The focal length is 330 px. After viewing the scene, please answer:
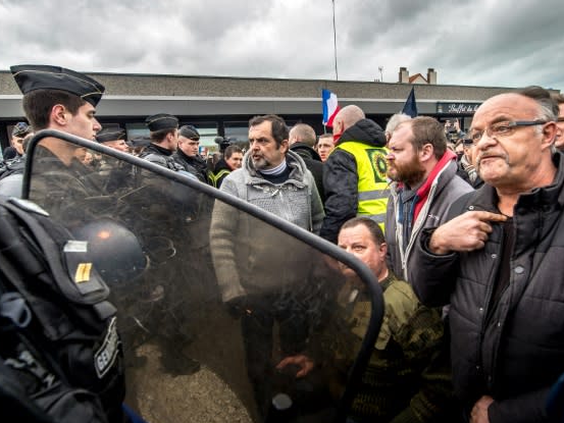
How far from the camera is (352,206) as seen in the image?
9.71 ft

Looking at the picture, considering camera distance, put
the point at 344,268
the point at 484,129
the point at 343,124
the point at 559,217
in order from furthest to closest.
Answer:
1. the point at 343,124
2. the point at 484,129
3. the point at 559,217
4. the point at 344,268

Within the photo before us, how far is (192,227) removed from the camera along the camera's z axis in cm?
97

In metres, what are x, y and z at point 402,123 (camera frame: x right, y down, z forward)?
(1.01, -0.73, 2.72)

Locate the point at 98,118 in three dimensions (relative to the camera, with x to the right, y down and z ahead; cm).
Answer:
(-742, -378, 1379)

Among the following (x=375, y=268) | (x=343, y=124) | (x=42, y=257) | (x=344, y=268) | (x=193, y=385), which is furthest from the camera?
(x=343, y=124)

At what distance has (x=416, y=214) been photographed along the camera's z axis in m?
2.52

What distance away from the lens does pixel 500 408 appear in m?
1.39

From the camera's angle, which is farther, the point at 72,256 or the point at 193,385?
the point at 193,385

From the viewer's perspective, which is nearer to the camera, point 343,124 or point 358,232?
point 358,232

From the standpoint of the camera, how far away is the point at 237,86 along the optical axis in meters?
17.9

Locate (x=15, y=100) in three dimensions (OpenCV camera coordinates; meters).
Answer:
(-10.24, -4.30, 13.26)

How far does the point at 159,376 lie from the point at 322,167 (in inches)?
114

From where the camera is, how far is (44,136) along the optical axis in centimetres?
125

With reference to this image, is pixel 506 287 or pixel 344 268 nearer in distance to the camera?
pixel 344 268

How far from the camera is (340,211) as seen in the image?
2957mm

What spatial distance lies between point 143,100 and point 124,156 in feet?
52.8

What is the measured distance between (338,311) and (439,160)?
2.22 meters

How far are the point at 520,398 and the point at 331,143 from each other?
495 centimetres

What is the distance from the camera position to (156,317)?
113cm

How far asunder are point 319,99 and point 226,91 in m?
5.37

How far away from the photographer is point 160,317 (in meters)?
1.12

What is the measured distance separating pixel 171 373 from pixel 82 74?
6.50 feet
